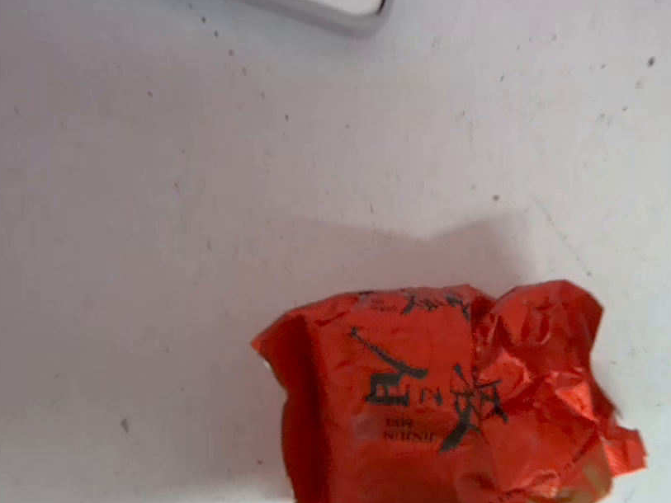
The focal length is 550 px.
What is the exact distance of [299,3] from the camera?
0.14 meters

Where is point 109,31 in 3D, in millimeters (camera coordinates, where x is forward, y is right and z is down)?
(150, -51, -47)

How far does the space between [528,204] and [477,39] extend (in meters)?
0.04

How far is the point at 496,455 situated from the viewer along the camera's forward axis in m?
0.11

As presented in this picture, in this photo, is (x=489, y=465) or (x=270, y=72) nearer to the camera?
(x=489, y=465)

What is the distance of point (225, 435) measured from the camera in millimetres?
143

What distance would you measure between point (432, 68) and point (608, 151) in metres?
0.05

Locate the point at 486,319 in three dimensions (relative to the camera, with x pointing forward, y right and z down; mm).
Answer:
(121, 35, 14)

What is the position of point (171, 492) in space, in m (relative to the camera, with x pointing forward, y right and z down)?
(0.142, -0.039, 0.056)

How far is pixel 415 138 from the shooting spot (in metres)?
0.15

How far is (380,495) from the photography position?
0.11m

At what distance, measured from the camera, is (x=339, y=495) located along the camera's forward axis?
11.5 centimetres

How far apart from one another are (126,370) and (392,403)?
0.223 ft

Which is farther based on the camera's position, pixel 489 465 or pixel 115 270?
pixel 115 270

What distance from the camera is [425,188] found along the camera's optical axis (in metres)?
0.15

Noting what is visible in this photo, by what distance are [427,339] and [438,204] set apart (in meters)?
0.04

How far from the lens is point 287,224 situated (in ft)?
0.48

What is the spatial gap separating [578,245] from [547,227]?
1.0 centimetres

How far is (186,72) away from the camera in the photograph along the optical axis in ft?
0.49

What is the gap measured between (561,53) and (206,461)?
0.14 m

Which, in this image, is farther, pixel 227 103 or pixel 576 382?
pixel 227 103
